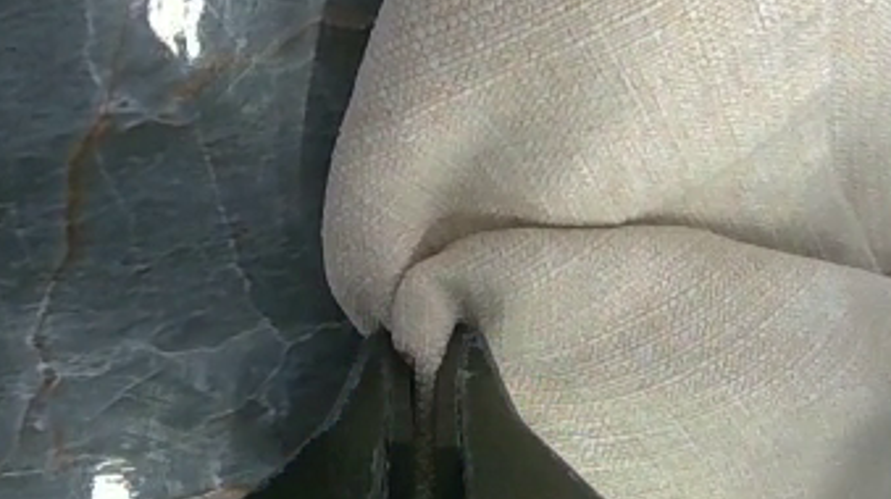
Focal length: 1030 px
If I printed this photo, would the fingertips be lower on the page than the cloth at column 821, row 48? Yes.
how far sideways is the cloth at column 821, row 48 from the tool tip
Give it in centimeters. Right: 6.3 centimeters.
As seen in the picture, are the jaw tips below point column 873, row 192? Yes.
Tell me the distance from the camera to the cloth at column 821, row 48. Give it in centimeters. About 16.5 centimeters.
